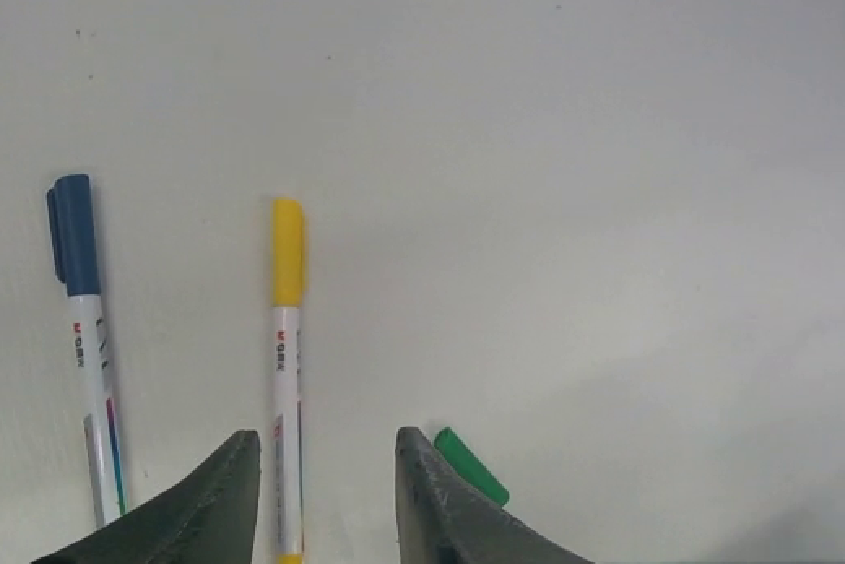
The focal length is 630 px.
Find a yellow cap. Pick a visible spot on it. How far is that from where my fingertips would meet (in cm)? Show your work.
Where the fingertips would meet: pixel (327, 442), depth ≈ 14.8 cm
Yellow cap: pixel (291, 247), depth ≈ 24.2 cm
Ahead = object depth - fingertip depth = 24.2 - 14.8 = 9.4 cm
Right of the fingertips ≈ -1.9 cm
Down from the fingertips ≈ -5.8 cm
Straight-line distance = √(ahead² + right² + down²) = √(9.4² + (-1.9)² + (-5.8)²) = 11.2 cm
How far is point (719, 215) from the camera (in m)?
0.347
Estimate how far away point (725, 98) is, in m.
0.357
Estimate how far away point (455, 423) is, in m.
0.273
